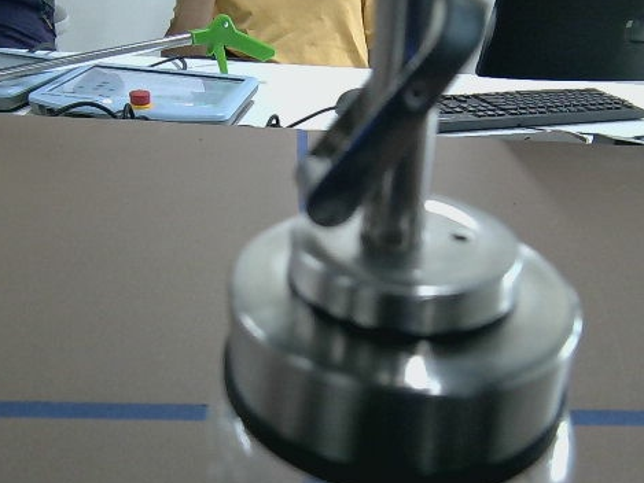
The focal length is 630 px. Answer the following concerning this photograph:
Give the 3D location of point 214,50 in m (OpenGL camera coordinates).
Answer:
(-0.184, 0.329, -1.091)

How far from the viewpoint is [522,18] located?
71.5cm

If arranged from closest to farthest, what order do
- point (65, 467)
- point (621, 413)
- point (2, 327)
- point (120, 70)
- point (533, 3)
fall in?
point (65, 467), point (621, 413), point (2, 327), point (533, 3), point (120, 70)

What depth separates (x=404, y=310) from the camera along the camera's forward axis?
0.141 metres

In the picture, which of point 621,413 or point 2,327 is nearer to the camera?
point 621,413

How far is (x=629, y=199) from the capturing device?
552 millimetres

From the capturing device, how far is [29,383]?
0.986ft

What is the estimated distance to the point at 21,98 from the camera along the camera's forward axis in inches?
36.92

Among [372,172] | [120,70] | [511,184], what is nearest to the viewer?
[372,172]

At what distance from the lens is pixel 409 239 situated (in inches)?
6.07

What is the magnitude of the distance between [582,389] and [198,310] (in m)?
0.212

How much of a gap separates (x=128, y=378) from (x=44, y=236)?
0.161 metres

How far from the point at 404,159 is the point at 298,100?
944 mm

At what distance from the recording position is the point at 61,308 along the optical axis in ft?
1.162

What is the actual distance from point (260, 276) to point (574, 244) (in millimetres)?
368

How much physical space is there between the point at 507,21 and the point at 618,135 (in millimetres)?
421

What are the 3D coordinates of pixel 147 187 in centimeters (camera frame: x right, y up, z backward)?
(-13.8, 4.3, -50.1)

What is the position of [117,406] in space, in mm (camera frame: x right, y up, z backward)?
(-95, -77, -292)

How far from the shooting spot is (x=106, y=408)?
0.955ft

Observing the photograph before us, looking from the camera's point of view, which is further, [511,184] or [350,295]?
[511,184]

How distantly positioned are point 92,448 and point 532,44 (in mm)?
659

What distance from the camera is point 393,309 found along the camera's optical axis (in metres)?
0.141

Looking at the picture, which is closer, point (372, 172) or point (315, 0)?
point (372, 172)
